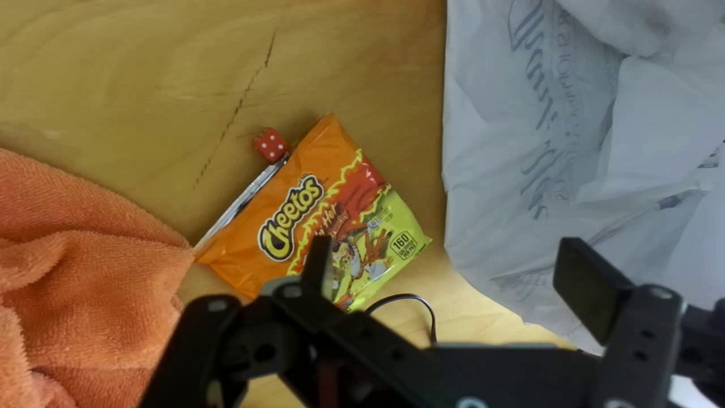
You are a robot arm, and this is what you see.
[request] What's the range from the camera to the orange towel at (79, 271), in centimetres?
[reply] Approximately 19.9 cm.
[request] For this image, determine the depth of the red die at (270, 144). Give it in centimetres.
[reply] Looks like 25.1 cm.
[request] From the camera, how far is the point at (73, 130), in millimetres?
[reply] The point at (73, 130) sits about 213 mm away.
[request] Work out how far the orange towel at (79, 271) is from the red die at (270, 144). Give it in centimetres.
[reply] Straight line: 11.7 cm.
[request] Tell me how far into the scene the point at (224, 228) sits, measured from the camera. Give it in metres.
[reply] Looks like 0.248 m.
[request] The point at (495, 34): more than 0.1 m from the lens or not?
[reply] yes
